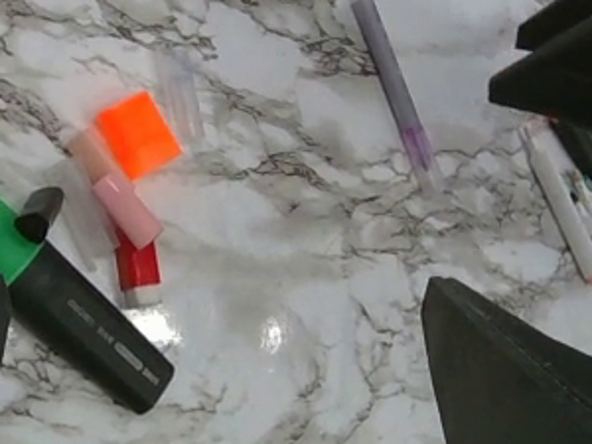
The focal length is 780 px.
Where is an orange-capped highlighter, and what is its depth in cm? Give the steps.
Position in the image: (139, 139)
Edge pixels: (120, 103), (157, 168)
Apparent size = √((157 - 120)² + (168 - 103)²) = 75 px
Actual size ≈ 3.0 cm
Depth = focal length · actual size / apparent size = 780 · 3.0 / 75 = 31.2 cm
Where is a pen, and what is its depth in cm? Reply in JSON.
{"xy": [364, 6], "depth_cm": 41.7}
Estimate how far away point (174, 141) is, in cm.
32.2
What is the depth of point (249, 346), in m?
0.34
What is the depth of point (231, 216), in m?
0.35
